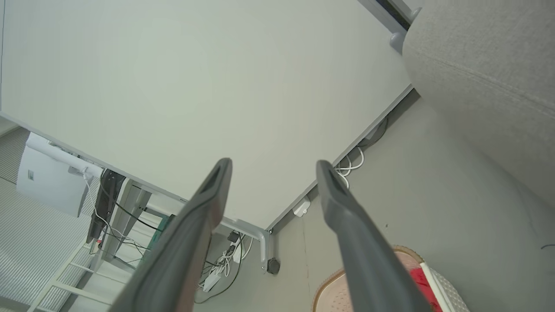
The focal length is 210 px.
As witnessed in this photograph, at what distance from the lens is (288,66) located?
65.4 cm

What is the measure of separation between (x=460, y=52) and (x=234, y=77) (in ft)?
1.846

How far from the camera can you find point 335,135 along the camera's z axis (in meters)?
0.786

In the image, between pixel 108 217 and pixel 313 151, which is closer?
pixel 313 151

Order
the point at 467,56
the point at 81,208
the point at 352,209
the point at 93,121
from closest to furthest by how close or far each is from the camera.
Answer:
the point at 352,209 < the point at 467,56 < the point at 93,121 < the point at 81,208

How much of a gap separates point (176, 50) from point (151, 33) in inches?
3.06

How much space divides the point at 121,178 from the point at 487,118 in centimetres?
127.1

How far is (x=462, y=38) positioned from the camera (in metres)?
0.249

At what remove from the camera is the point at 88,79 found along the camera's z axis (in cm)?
66.9

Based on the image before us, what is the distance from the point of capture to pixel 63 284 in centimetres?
172.0

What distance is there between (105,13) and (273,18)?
18.49 inches

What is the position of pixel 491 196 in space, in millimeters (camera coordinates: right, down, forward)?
(458, 87, 425)

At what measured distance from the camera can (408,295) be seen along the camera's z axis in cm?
5.1

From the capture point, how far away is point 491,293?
354 mm

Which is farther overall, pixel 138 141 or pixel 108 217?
pixel 108 217

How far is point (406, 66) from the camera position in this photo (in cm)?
39.7

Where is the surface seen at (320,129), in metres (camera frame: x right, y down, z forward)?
(0.164, -0.094, 0.771)

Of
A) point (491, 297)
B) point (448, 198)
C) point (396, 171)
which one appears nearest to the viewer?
point (491, 297)

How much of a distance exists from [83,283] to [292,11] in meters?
2.786

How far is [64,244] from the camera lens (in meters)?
1.898

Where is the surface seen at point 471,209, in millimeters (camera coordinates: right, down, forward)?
(430, 120, 447)

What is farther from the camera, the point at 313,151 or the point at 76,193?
the point at 76,193

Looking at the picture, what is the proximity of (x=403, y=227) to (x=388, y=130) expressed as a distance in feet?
1.219
